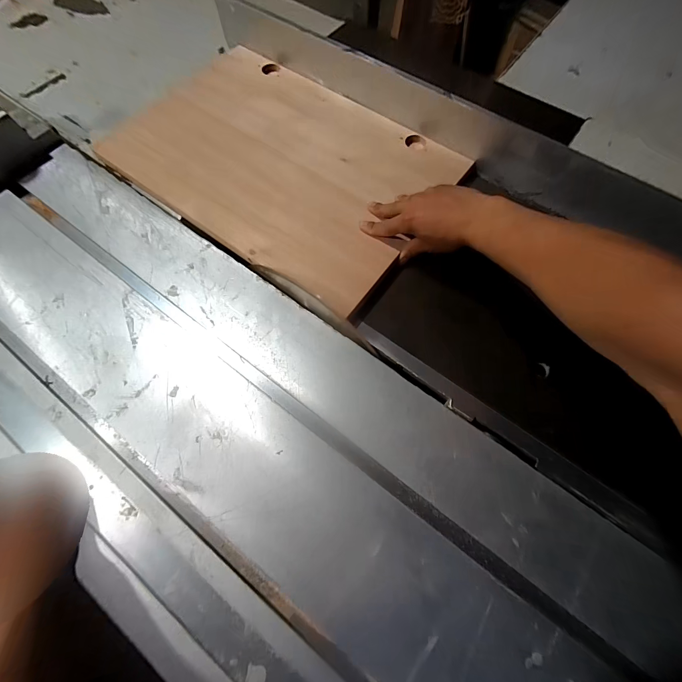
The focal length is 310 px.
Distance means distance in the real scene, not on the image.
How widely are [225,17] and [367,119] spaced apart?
364 millimetres

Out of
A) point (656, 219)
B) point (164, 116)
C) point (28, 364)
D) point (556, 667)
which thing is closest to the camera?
point (556, 667)

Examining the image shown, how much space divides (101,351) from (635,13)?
1496 mm

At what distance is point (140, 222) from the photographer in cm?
49.2

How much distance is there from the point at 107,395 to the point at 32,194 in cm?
40.4

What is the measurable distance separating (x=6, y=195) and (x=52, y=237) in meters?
0.14

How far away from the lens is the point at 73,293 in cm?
44.2

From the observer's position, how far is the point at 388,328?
0.51 metres

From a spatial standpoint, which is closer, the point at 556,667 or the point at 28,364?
the point at 556,667

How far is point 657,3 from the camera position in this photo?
816 millimetres

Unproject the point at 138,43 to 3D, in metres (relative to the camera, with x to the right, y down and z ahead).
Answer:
(-0.446, -0.657, 0.694)

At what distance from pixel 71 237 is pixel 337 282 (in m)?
0.42

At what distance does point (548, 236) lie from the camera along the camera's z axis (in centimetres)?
26.7

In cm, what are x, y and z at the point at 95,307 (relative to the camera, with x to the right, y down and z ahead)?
(-34.0, -4.6, 43.5)

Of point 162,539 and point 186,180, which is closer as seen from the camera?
point 162,539

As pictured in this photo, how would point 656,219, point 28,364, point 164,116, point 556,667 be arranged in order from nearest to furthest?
point 556,667 < point 28,364 < point 656,219 < point 164,116

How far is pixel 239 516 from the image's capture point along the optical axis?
1.121 feet

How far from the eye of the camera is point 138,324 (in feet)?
1.39

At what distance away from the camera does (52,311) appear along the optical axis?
43.1 centimetres

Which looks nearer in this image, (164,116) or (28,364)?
(28,364)

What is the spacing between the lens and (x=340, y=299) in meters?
0.41

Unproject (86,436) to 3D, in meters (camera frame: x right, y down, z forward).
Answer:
(-0.300, 0.112, 0.371)

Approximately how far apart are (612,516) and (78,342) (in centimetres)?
67.5
